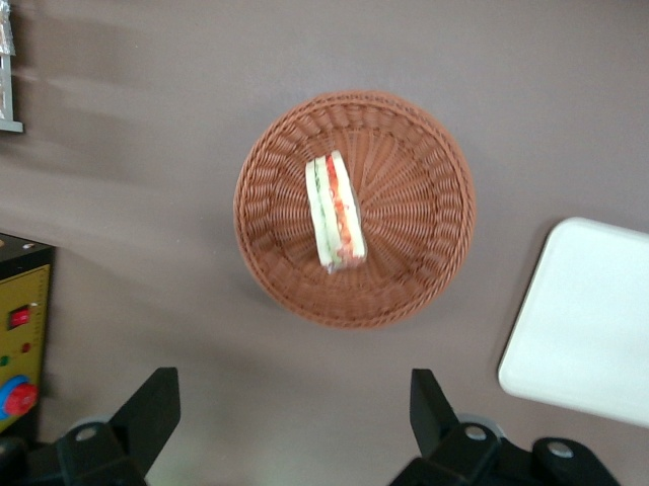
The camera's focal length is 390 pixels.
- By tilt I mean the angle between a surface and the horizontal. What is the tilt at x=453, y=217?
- approximately 64 degrees
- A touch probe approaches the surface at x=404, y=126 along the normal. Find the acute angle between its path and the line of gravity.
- approximately 68 degrees
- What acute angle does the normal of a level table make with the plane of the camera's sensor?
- approximately 78 degrees
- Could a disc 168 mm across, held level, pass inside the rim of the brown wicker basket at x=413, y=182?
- yep
